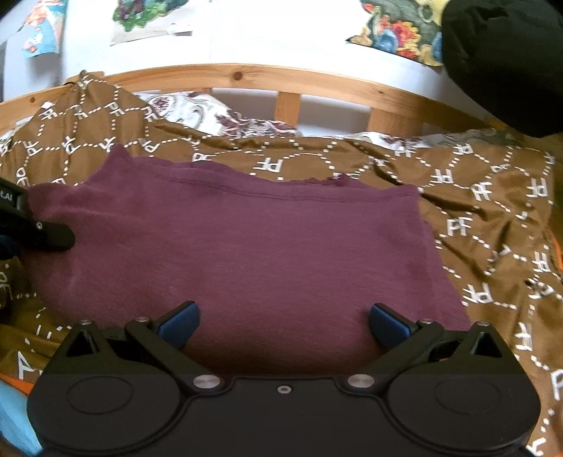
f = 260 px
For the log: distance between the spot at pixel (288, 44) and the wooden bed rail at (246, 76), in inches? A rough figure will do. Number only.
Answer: 5
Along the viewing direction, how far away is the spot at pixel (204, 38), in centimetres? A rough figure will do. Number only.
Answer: 44
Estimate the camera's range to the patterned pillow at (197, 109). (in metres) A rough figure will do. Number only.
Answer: 0.43
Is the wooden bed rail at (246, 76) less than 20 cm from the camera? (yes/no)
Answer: no
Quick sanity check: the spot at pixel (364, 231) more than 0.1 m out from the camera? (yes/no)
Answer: yes
